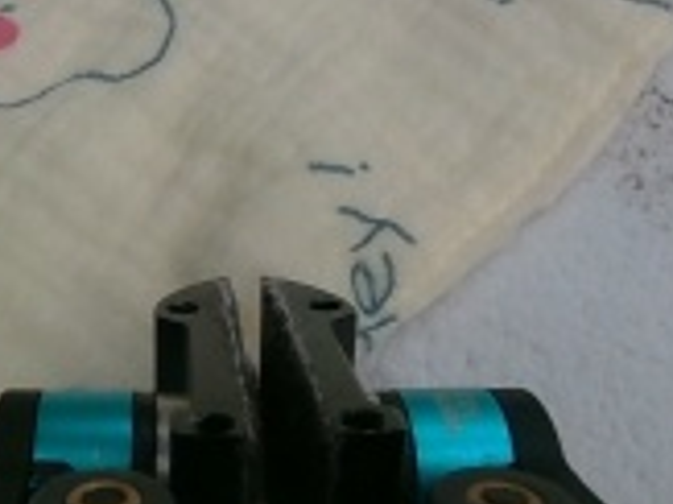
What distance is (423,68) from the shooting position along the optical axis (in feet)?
0.46

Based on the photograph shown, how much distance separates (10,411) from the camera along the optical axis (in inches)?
3.12

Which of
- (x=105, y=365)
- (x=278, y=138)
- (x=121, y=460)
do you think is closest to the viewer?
(x=121, y=460)

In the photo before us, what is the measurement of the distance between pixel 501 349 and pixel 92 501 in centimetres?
6.7

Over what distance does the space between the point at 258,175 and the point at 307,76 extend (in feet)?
0.06

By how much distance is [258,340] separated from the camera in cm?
9.9

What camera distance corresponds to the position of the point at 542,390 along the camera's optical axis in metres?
0.12

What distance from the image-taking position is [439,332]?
12.0 cm

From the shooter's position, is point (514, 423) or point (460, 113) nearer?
point (514, 423)

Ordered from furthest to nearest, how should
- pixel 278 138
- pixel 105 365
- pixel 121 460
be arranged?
1. pixel 278 138
2. pixel 105 365
3. pixel 121 460

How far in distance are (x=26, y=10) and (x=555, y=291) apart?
0.288 ft

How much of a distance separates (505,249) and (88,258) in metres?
0.06

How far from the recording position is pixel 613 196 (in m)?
0.14

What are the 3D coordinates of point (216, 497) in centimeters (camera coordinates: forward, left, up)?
(7.4, 1.0, -2.1)

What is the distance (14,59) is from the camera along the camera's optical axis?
0.430ft

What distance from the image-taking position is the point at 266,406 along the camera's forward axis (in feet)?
0.30

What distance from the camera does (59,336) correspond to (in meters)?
0.11

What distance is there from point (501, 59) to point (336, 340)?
72mm

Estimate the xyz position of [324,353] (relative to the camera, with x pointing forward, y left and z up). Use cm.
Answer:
(8.4, 0.1, -0.9)

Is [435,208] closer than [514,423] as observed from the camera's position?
No

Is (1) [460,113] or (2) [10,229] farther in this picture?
(1) [460,113]

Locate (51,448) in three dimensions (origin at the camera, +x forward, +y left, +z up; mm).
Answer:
(77, 25, -18)
